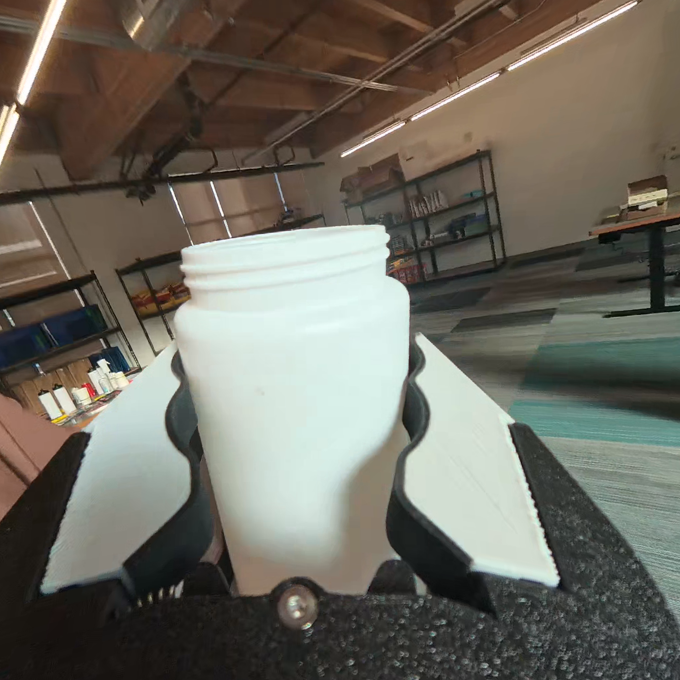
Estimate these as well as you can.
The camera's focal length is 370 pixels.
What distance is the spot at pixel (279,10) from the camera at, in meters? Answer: 3.61 m.
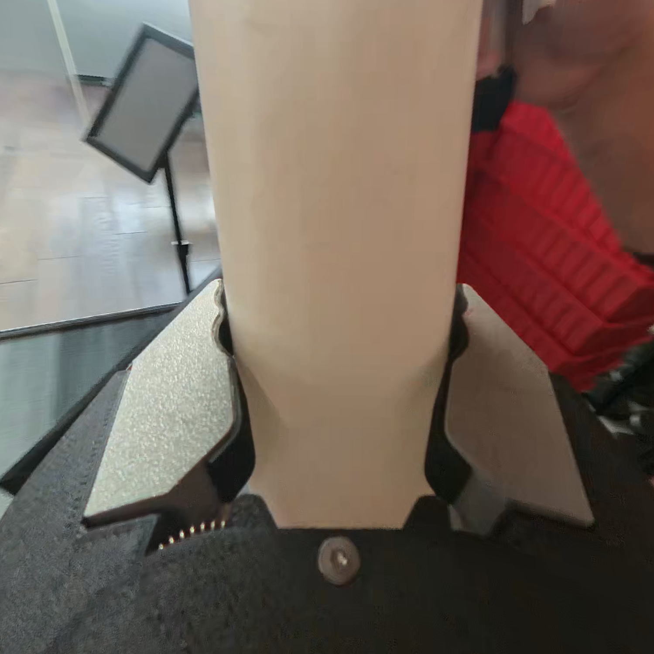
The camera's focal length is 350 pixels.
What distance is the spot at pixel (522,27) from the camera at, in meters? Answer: 0.15 m.
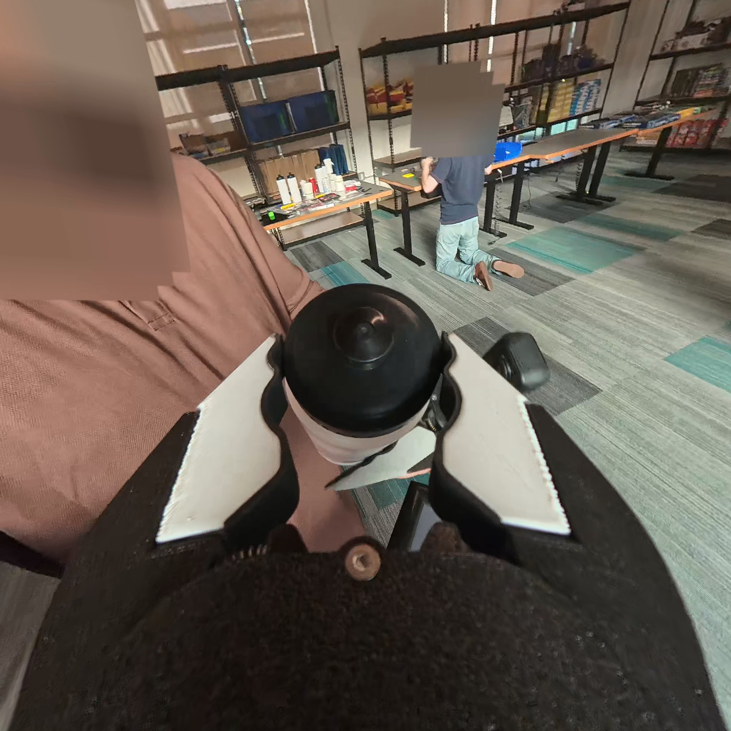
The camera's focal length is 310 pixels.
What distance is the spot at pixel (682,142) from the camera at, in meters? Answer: 4.70 m.
